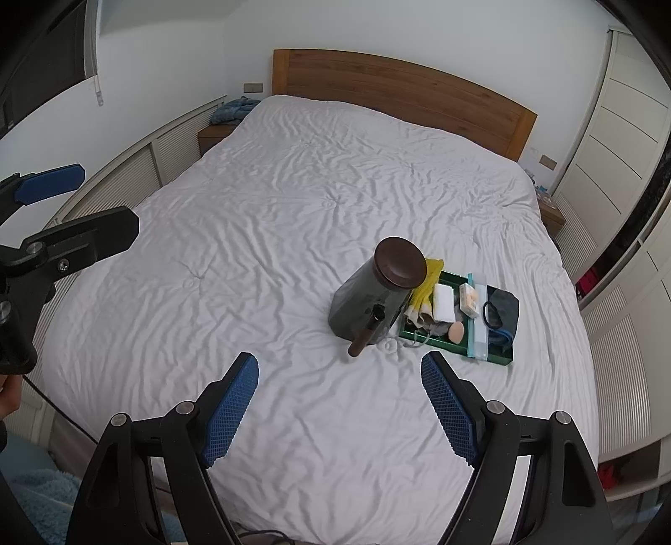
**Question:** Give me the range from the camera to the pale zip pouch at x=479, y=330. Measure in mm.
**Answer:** 523

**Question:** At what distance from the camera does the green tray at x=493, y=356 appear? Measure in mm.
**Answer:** 500

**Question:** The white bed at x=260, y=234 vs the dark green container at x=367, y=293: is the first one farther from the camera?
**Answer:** Yes.

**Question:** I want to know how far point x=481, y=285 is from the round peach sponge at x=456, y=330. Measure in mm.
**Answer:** 154

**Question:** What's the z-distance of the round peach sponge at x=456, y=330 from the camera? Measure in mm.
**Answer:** 544

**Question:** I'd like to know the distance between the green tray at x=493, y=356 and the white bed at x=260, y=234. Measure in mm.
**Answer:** 661

